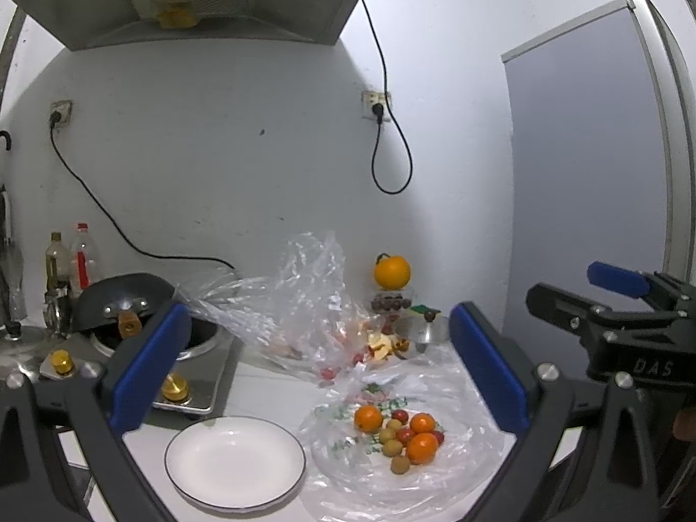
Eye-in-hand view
the large orange physical width - 10.2 centimetres.
spatial distance the large orange at (391, 270) to the empty white plate at (235, 463) - 58.6 centimetres.
the large orange z-depth - 77.7 centimetres.
the empty white plate depth (from camera) - 30.6 centimetres.
